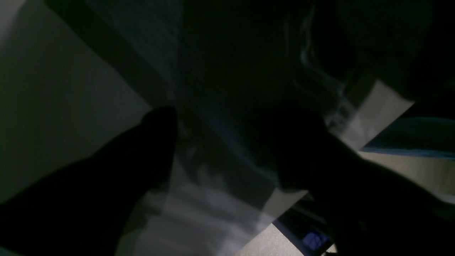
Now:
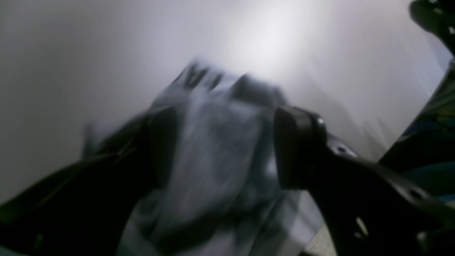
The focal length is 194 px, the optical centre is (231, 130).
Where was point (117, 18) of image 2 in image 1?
out of view
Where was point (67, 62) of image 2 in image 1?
out of view
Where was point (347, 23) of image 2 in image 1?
out of view
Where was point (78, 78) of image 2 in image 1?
out of view
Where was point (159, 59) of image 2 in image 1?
out of view
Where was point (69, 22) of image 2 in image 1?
out of view
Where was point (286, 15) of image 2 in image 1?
out of view
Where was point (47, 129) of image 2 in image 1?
out of view
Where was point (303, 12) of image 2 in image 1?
out of view
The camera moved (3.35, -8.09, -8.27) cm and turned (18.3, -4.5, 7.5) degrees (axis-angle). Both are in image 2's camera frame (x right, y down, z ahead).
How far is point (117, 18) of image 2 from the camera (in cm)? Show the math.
Match in image 1: out of view, so can't triangulate
Depth by eye: about 26.4 cm
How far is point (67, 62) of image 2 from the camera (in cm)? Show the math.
Match in image 1: out of view, so can't triangulate
Depth by eye: about 23.0 cm
